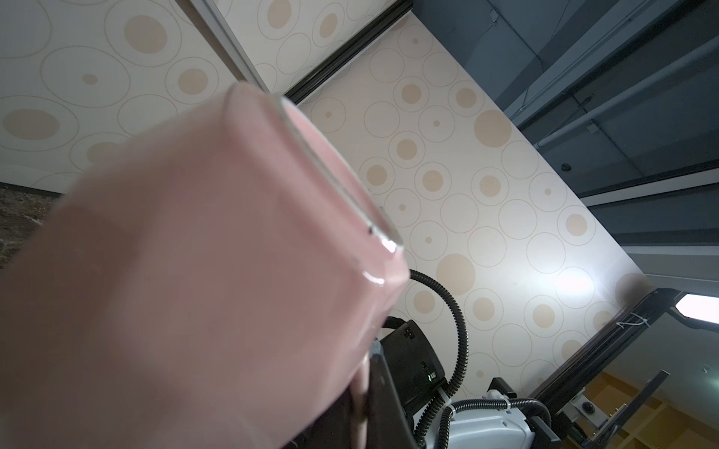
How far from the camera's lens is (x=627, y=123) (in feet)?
6.649

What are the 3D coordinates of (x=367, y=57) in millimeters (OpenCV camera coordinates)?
(33, -467, 748)

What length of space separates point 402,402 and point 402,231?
49.4cm

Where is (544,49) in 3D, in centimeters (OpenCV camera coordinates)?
(170.5, -148.0, 227.1)

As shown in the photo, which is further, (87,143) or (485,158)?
(485,158)

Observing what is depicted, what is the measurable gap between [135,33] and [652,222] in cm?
324.1

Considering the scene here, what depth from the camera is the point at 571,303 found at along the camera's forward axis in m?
0.662

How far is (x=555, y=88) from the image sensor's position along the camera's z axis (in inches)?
84.57

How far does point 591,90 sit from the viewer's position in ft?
7.055

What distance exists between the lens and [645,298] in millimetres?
650

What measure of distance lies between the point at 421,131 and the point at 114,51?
2.143ft

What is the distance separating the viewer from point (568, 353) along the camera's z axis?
65.3cm

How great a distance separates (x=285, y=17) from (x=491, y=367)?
93.1 cm

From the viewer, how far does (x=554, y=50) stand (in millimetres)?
2211

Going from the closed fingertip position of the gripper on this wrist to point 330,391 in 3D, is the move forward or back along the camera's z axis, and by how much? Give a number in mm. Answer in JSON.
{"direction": "back", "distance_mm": 23}

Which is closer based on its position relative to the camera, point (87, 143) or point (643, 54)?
point (87, 143)

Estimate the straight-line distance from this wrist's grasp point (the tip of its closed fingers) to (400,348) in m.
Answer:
0.163

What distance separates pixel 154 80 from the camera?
46.5 cm

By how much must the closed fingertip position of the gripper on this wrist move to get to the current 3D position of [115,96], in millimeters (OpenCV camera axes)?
(-424, -262, 348)

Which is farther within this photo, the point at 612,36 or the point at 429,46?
the point at 612,36

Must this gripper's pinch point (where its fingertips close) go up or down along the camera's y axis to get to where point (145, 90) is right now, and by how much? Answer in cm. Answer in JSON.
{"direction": "up", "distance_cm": 28.5}

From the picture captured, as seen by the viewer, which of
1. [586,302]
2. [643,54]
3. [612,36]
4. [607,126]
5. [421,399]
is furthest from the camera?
[607,126]

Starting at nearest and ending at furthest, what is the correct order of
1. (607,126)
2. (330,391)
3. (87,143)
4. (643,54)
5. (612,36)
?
(330,391) → (87,143) → (612,36) → (643,54) → (607,126)

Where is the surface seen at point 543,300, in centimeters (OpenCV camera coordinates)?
(49.7, 18.8, 66.6)

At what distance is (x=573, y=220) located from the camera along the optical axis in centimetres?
67.8

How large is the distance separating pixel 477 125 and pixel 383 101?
276 mm

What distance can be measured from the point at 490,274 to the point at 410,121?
45.4 cm
